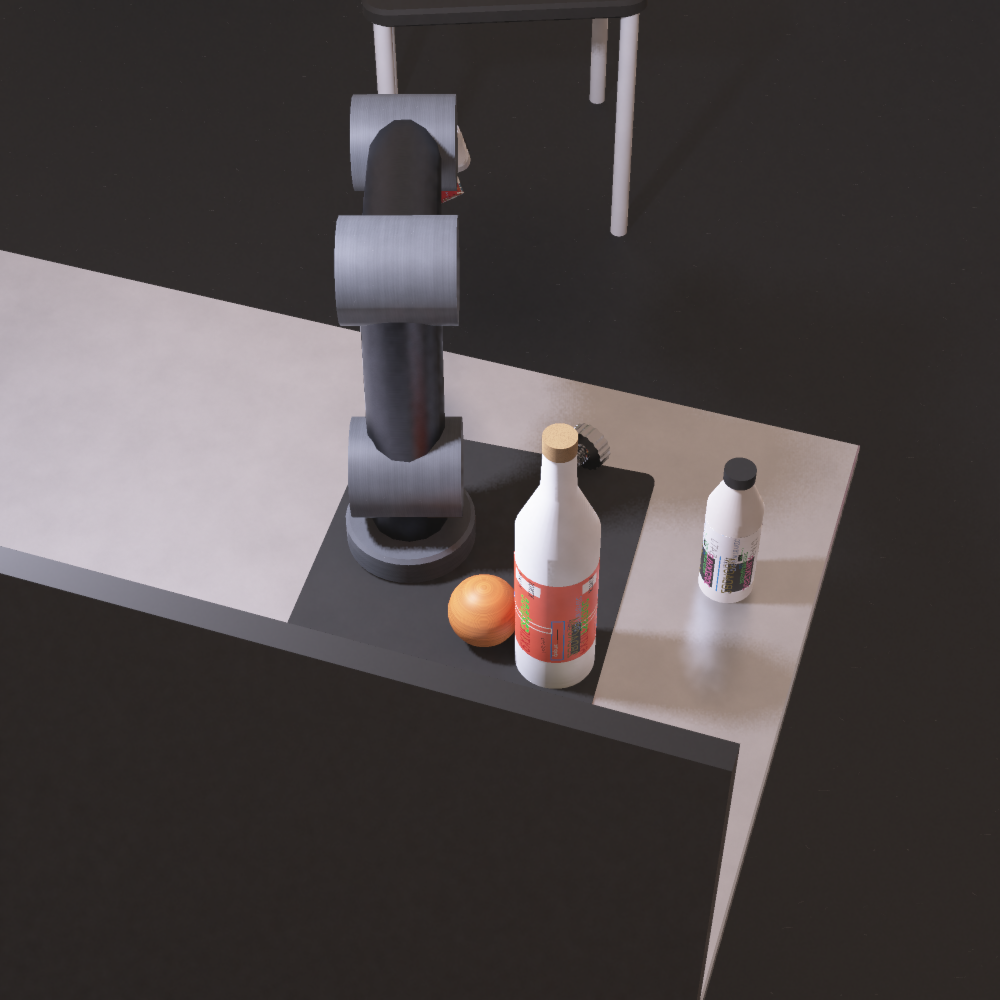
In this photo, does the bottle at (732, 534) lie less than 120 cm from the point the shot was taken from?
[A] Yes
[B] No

B

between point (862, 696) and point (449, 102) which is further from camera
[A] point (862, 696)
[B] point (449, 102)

A

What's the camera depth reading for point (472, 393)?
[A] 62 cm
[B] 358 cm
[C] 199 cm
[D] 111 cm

C

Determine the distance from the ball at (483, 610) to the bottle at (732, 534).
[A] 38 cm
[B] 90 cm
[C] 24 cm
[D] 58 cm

C

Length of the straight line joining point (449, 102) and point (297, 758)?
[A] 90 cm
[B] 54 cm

A

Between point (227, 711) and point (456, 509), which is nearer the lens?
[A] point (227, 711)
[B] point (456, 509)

A

